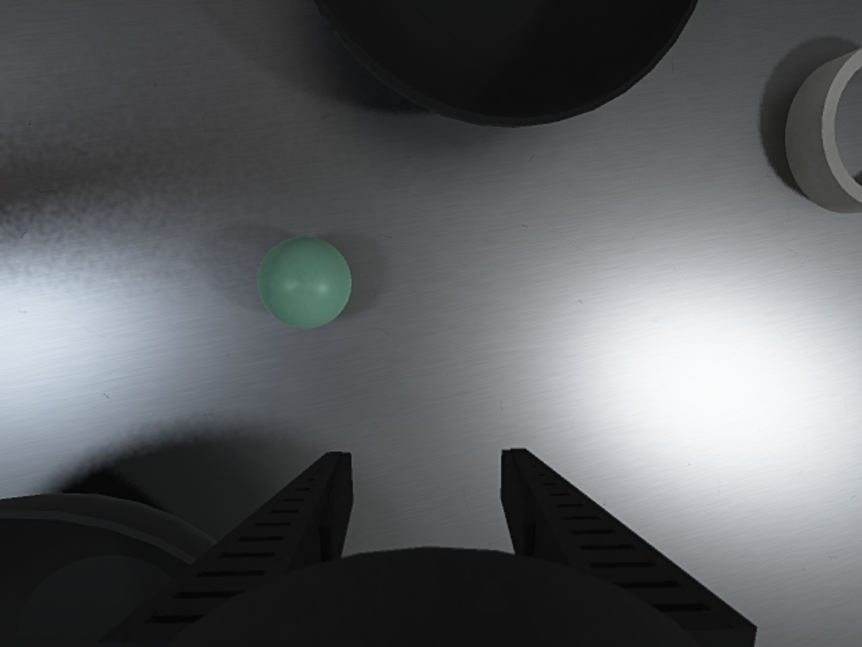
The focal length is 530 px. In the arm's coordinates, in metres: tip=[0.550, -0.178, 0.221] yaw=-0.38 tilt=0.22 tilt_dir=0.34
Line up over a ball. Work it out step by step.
Ball: pixel (305, 282)
Spot straight below the gripper: (380, 372)
Gap right in the image ≈ -0.035 m
Gap up in the image ≈ 0.050 m
Image right, in the arm's axes = (cos(yaw), sin(yaw)) = (cos(-0.38), sin(-0.38)) = (0.929, -0.371)
Image up, in the arm's axes = (-sin(yaw), cos(yaw)) = (0.371, 0.929)
Move = gap right * image right + gap up * image up = -0.035 * (0.929, -0.371) + 0.050 * (0.371, 0.929) = (-0.014, 0.059) m
Goal = tip + move = (0.550, -0.178) + (-0.014, 0.059) = (0.536, -0.119) m
Distance to move = sqrt((-0.014)^2 + 0.059^2) = 0.061 m
Lined up to begin with (within 0.02 m)? 0.061 >= 0.02, so no
